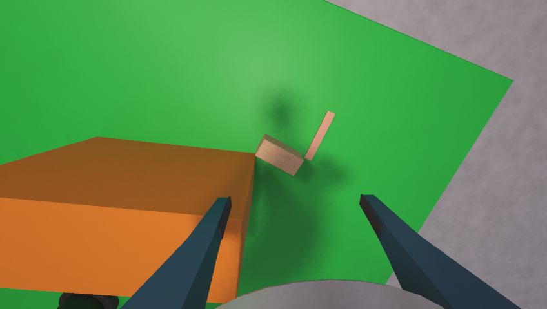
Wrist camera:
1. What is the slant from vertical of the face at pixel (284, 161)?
~90°
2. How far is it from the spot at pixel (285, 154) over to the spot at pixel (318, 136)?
~63 mm
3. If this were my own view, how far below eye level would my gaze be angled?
~73°
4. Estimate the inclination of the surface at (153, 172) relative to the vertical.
~0°
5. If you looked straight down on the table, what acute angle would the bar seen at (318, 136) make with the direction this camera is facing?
~27°
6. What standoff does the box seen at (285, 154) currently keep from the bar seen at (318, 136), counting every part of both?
~8 mm
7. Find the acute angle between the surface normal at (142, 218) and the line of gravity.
~0°
